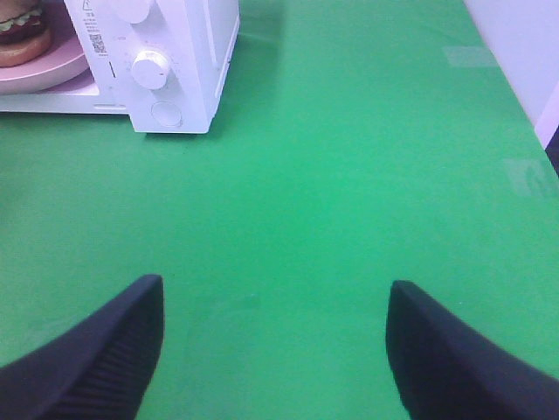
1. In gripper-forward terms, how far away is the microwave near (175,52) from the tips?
369 mm.
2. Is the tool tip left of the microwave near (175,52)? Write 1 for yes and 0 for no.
0
